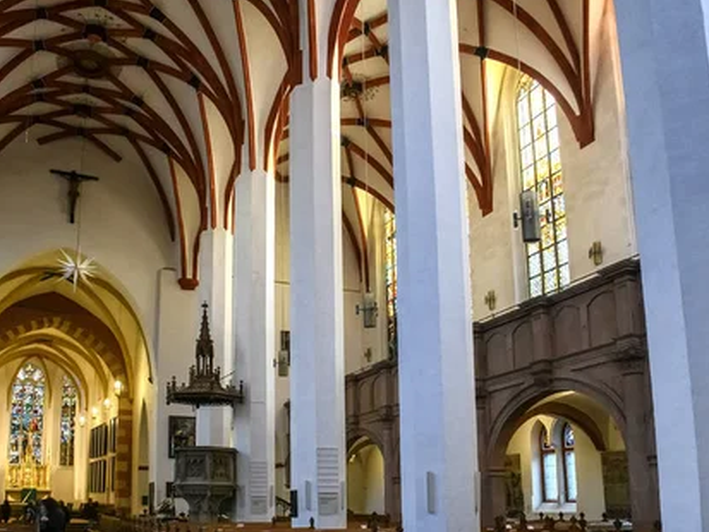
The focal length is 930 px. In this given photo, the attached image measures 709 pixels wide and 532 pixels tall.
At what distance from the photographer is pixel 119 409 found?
118 feet

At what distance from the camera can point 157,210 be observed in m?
30.3

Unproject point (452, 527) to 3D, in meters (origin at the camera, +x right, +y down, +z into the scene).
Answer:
(1.04, 2.77, 9.85)

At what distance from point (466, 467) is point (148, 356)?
21656mm

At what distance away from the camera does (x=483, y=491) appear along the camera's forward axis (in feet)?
54.6

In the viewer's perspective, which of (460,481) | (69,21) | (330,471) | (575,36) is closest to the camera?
(460,481)

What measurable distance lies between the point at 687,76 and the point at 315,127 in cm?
999

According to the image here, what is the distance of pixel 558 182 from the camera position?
19441 millimetres

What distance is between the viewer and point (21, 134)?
2809 centimetres

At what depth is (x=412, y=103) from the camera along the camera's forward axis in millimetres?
11302

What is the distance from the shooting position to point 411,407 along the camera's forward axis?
1059 centimetres

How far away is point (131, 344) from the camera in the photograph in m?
35.2

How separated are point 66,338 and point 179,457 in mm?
23576

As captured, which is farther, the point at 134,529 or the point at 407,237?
the point at 134,529

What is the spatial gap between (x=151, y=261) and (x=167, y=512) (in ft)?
33.3

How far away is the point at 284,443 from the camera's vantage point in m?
28.5

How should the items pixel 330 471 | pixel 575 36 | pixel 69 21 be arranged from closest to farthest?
pixel 330 471 < pixel 575 36 < pixel 69 21

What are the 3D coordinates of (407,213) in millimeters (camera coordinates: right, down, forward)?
(636, -626, 11049)

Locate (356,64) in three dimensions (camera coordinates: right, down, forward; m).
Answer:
(0.04, -4.90, 22.43)

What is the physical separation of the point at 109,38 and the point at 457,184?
14.8m

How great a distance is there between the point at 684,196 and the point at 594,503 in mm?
13404

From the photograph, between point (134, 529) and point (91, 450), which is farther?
point (91, 450)

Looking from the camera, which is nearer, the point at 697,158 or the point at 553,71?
the point at 697,158
